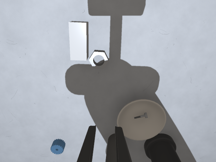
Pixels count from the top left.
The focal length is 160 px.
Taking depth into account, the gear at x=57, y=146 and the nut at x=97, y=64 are 26.0 cm apart.
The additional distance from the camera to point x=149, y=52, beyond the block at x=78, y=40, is 5.0 cm.
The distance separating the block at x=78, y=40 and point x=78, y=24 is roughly 3.0 cm.
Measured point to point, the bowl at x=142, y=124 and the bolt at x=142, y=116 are 3.4 cm apart.
